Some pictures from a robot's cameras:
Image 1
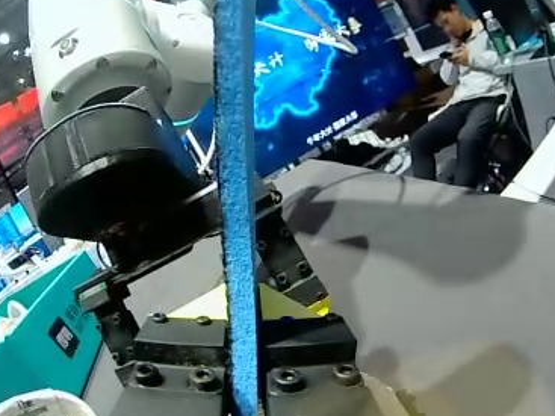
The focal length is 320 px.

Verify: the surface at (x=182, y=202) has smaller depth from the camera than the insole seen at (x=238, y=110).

no

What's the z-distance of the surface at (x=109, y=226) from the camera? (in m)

0.136 meters

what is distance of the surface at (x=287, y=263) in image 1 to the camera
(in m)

0.163 meters

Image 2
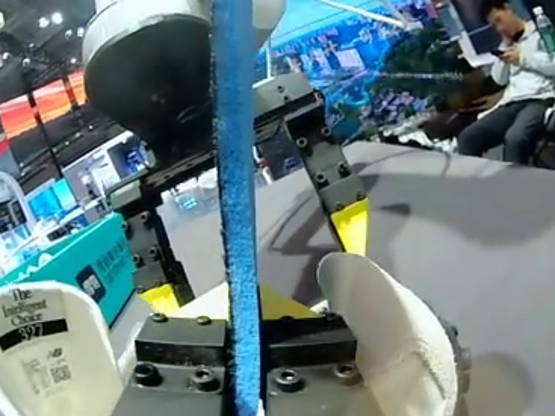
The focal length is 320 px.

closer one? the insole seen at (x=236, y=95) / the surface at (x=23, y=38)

the insole seen at (x=236, y=95)

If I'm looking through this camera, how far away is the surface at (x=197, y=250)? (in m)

0.639 meters

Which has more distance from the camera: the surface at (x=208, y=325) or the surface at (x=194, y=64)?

the surface at (x=194, y=64)

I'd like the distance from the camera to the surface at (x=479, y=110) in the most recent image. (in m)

2.887 meters

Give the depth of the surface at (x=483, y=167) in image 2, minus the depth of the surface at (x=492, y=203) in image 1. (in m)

0.052 meters

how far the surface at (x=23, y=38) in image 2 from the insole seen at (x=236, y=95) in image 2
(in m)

7.048 meters

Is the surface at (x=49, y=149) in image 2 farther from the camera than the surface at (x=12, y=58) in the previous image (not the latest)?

yes

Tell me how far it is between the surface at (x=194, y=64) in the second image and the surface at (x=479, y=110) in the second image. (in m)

3.708 meters

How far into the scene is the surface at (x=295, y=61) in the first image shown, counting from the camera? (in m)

2.279 meters

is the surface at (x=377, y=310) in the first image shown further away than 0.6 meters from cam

no

